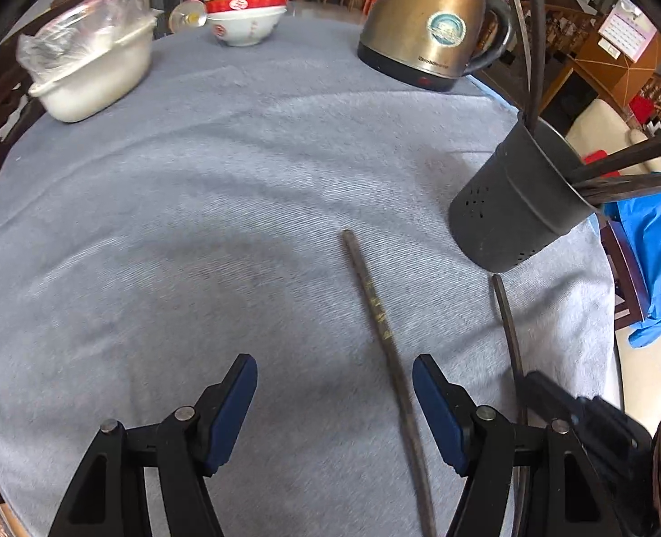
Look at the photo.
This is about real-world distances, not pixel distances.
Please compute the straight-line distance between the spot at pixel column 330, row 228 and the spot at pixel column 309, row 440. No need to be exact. 126 millimeters
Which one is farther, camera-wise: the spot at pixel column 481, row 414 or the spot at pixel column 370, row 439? the spot at pixel column 370, row 439
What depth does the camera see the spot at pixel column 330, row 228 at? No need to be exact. 176 millimeters
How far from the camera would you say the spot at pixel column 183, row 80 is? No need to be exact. 237 millimeters
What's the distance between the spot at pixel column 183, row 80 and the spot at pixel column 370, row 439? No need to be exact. 388 millimeters
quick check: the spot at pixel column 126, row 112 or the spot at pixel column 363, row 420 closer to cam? the spot at pixel column 363, row 420
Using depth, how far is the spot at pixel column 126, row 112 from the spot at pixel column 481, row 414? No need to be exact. 372 millimeters
